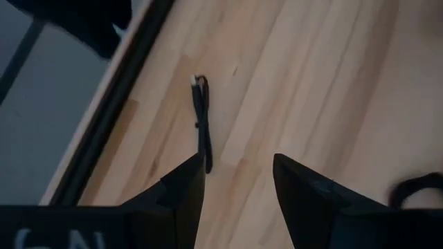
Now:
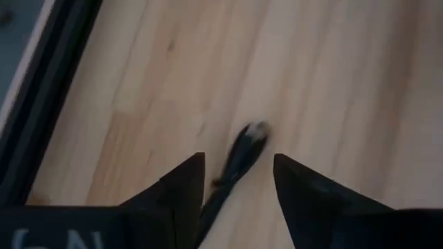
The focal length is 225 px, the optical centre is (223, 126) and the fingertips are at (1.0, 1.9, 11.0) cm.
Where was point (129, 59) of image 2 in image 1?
[194, 23]
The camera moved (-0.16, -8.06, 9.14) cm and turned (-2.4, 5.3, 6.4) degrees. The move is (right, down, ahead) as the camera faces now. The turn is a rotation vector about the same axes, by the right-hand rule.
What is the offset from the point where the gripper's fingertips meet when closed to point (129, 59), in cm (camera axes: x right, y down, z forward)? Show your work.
Match in image 1: (194, 23)
Lens distortion: small
With the camera's turn undone = (194, 23) rotated by (2.4, -5.3, -6.4) degrees = (159, 15)
Disparity in y = 15 - 59 = -44 px
Pixels from centre = 15 - 126 = -111 px
Depth = (focal length * move down - pixels from centre * move ahead) / disparity = (225 * (-8.06) - (-111) * 9.14) / (-44) = (-1813.5 - (-1014.54)) / (-44) = -798.96 / (-44) = 18.2 cm
Right of the camera = (x - centre x) * depth / focal length = (129 - 223) * 18.2 / 225 = -7.6 cm
Down from the camera = (y - centre y) * depth / focal length = (59 - 126) * 18.2 / 225 = -5.4 cm
From the fingertips = (right, down, depth) - fingertips = (-7.6, -5.4, 18.2) - (1.0, 1.9, 11.0) = (-8.6, -7.3, 7.2) cm
If I closed now, would that point be between the fingertips? no
